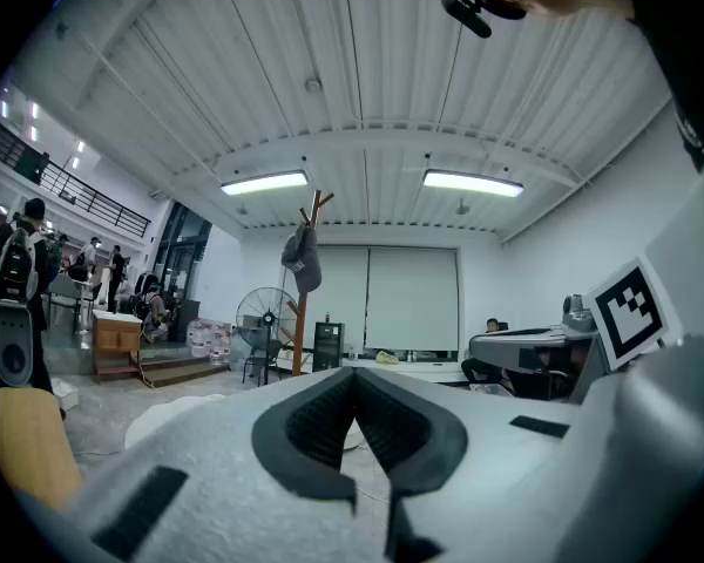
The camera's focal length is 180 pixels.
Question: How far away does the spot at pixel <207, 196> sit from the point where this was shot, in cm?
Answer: 236.5 cm

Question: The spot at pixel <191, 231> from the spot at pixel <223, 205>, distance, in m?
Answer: 3.184 m

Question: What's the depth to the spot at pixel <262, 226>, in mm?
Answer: 3643 mm

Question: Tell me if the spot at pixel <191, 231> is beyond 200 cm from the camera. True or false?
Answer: true

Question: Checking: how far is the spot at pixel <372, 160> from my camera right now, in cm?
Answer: 182.0 cm

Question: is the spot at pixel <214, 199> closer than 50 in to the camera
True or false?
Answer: false

